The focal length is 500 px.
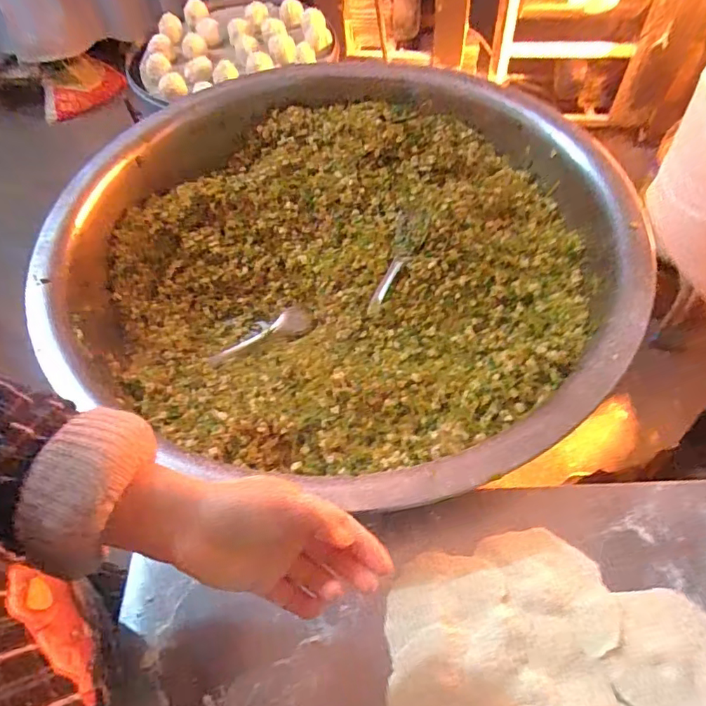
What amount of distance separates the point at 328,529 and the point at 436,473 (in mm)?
150

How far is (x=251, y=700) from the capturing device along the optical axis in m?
0.411

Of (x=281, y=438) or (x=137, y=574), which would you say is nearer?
(x=137, y=574)

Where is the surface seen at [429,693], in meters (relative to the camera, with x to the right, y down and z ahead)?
(0.061, 0.272, 0.400)

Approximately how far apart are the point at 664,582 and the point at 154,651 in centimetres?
44.9

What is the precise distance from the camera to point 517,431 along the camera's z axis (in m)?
0.465

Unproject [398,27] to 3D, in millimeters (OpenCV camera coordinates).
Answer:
(176, -1263, 1946)

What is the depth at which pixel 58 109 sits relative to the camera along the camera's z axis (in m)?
2.360

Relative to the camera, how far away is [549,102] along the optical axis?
81.06 inches

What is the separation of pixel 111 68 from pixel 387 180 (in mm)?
2061

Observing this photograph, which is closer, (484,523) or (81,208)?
(484,523)

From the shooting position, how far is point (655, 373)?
1.458 metres

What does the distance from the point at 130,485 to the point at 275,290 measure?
0.500 m

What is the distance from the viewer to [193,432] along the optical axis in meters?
0.554

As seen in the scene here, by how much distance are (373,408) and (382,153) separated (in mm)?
436

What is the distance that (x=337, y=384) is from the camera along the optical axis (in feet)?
1.868

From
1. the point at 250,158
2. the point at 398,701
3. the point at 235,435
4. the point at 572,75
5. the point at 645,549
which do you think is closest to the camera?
the point at 398,701

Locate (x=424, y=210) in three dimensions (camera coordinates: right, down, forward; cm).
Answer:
(10.4, -20.6, 72.3)

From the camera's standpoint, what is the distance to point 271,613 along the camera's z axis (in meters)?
0.445

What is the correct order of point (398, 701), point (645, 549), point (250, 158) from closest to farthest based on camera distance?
point (398, 701)
point (645, 549)
point (250, 158)

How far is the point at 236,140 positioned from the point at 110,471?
2.279ft

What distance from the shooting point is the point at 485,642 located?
41.1 cm

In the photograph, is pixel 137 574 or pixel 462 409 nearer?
pixel 137 574
